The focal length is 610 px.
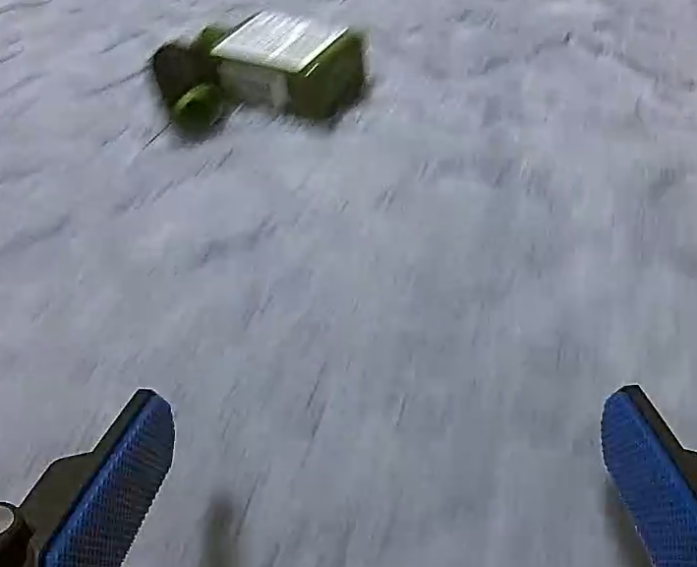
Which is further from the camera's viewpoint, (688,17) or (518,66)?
(688,17)

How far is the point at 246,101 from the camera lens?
25.4cm

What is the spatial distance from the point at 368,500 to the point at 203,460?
1.70 inches

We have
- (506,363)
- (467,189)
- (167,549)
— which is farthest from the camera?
(467,189)

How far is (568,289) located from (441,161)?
7.2 cm

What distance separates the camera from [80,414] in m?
0.159

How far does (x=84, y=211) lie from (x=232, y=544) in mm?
152

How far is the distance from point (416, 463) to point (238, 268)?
0.286 feet

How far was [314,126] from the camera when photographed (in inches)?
9.47

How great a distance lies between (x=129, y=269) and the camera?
199mm

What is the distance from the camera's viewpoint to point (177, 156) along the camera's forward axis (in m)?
0.242

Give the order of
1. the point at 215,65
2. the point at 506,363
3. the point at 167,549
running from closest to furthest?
1. the point at 167,549
2. the point at 506,363
3. the point at 215,65

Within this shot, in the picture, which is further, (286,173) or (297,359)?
(286,173)

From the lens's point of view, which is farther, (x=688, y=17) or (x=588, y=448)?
(x=688, y=17)

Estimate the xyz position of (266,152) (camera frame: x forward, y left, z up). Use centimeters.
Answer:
(23.3, 3.2, 5.1)

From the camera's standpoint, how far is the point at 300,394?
0.156m

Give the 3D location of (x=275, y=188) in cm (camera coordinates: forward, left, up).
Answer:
(21.7, 2.7, 3.4)

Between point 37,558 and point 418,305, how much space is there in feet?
0.406

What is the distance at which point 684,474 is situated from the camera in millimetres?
81

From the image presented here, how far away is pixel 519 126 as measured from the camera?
0.222m

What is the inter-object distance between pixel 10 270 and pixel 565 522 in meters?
0.207

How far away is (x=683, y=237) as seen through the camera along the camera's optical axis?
17.3 cm

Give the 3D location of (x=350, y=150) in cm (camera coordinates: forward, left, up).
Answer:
(22.7, -0.1, 5.1)
